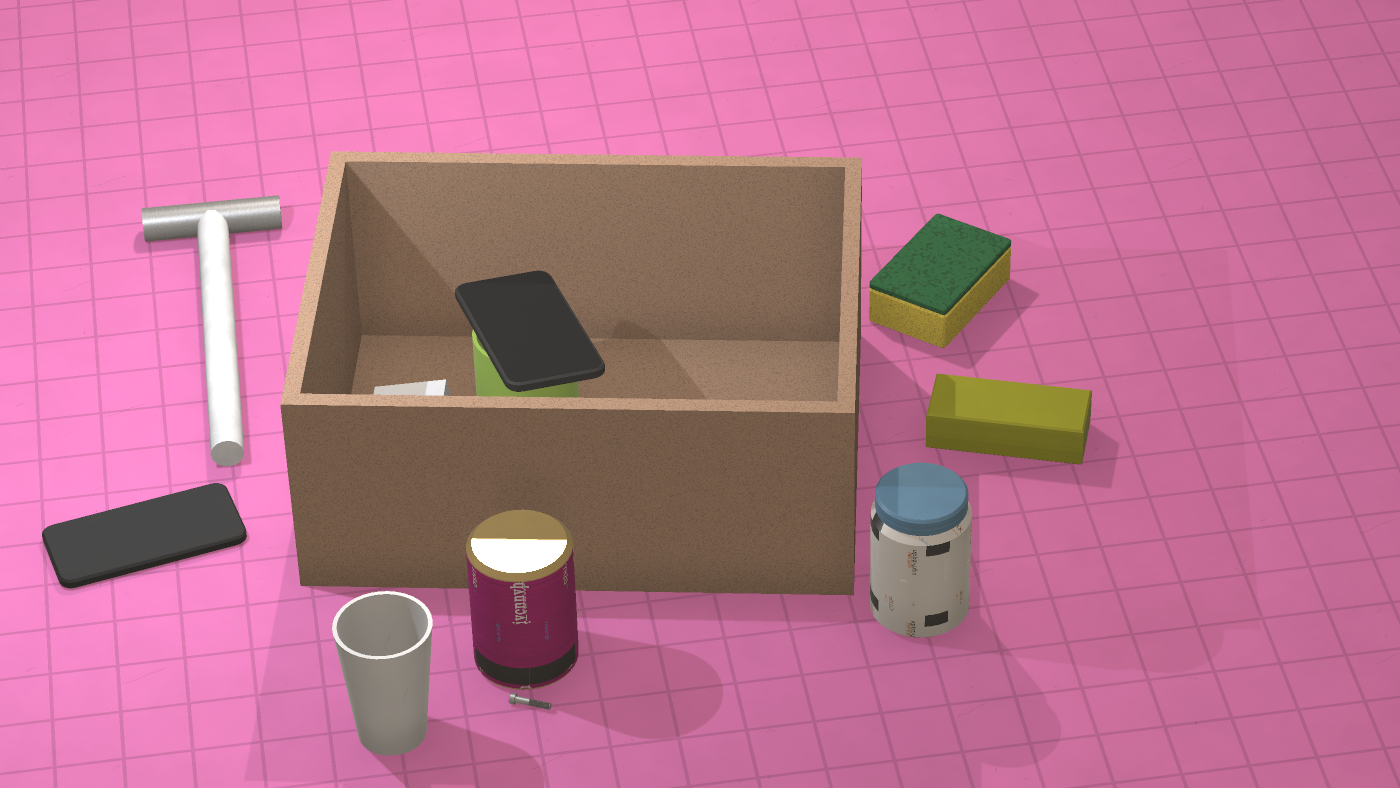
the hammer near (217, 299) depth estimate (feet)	10.3
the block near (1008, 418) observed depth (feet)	9.8
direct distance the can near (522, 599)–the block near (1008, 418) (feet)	1.4
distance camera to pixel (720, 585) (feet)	9.5
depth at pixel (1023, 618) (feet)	9.4
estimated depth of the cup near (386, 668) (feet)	8.9
